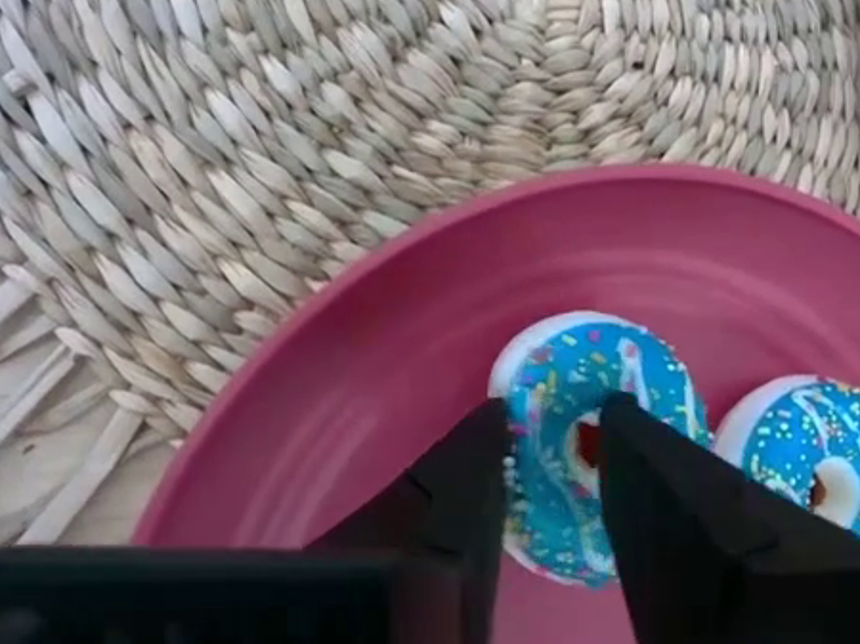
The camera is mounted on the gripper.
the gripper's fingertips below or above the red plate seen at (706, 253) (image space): Below
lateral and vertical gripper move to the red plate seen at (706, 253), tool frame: Right by 38 mm, up by 24 mm
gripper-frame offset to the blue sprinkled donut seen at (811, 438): Right by 57 mm, down by 10 mm, forward by 12 mm
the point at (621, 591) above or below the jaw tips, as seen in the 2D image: Below
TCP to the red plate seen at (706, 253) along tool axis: 28 mm
